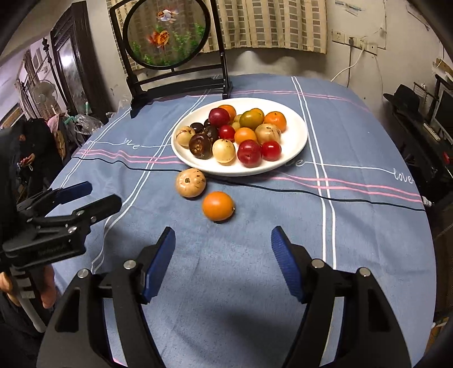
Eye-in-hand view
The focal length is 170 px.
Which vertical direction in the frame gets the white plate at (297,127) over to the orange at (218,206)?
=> down
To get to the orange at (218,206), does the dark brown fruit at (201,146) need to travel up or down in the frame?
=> down
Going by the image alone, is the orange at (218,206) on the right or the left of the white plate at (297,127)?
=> left
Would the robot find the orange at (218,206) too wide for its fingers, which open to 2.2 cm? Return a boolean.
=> true
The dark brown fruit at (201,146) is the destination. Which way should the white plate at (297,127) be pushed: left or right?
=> left
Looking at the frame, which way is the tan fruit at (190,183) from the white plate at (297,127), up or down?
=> down
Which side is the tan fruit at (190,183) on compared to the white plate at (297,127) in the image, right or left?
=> left
